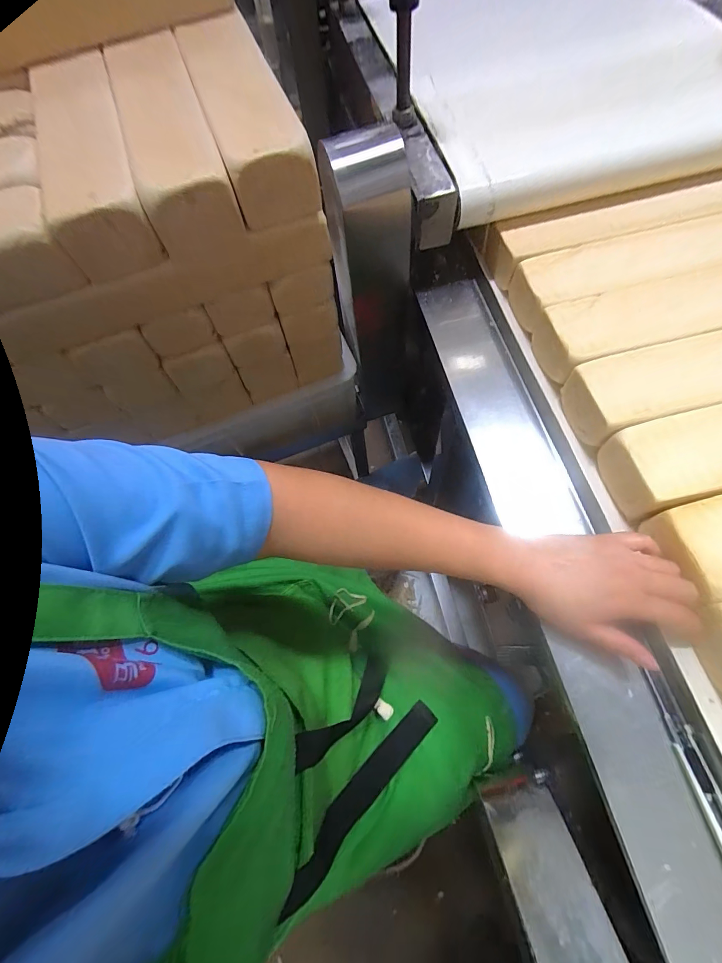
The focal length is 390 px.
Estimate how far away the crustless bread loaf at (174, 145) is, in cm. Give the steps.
Edges: (123, 42), (201, 262)
Real size: about 23.5 cm
Size in the image = sqrt((201 - 123)^2 + (262 - 42)^2) = 233 px
Depth = focal length * real size / size in the image = 390 * 23.5 / 233 = 39.3 cm
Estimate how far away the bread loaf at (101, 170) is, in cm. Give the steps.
Edges: (49, 64), (116, 279)
Real size: about 22.2 cm
Size in the image = sqrt((116 - 49)^2 + (279 - 64)^2) = 225 px
Depth = focal length * real size / size in the image = 390 * 22.2 / 225 = 38.5 cm
